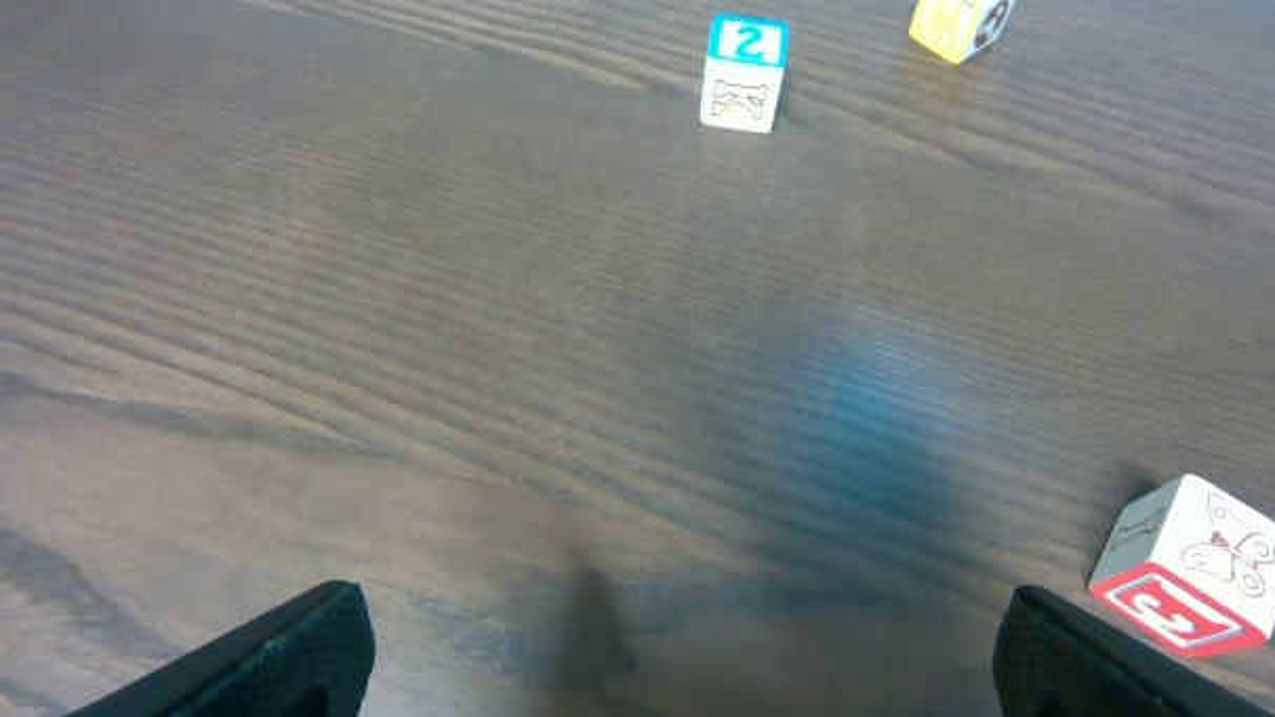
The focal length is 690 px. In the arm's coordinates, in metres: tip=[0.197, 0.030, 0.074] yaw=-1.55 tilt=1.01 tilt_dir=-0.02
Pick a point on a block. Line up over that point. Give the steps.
Block: at (1189, 577)
Going straight down, the gripper lands at: (650, 697)
Gap right in the image ~ 0.128 m
Gap up in the image ~ 0.025 m
Image right, in the arm's axes = (cos(yaw), sin(yaw)) = (cos(-1.55), sin(-1.55)) = (0.021, -1.000)
Image up, in the arm's axes = (-sin(yaw), cos(yaw)) = (1.000, 0.021)
Move = gap right * image right + gap up * image up = 0.128 * (0.021, -1.000) + 0.025 * (1.000, 0.021) = (0.028, -0.127) m
New position = tip + move = (0.197, 0.030) + (0.028, -0.127) = (0.225, -0.097) m
Length of the move = sqrt(0.028**2 + (-0.127)**2) = 0.130 m
Lined up already (within 0.02 m)? 0.130 >= 0.02, so no
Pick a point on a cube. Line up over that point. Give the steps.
Cube: at (960, 32)
Going straight down, the gripper lands at: (650, 697)
Gap right in the image ~ 0.127 m
Gap up in the image ~ 0.265 m
Image right, in the arm's axes = (cos(yaw), sin(yaw)) = (cos(-1.55), sin(-1.55)) = (0.021, -1.000)
Image up, in the arm's axes = (-sin(yaw), cos(yaw)) = (1.000, 0.021)
Move = gap right * image right + gap up * image up = 0.127 * (0.021, -1.000) + 0.265 * (1.000, 0.021) = (0.268, -0.121) m
New position = tip + move = (0.197, 0.030) + (0.268, -0.121) = (0.465, -0.091) m
Length of the move = sqrt(0.268**2 + (-0.121)**2) = 0.294 m
Lined up already (within 0.02 m)? 0.294 >= 0.02, so no
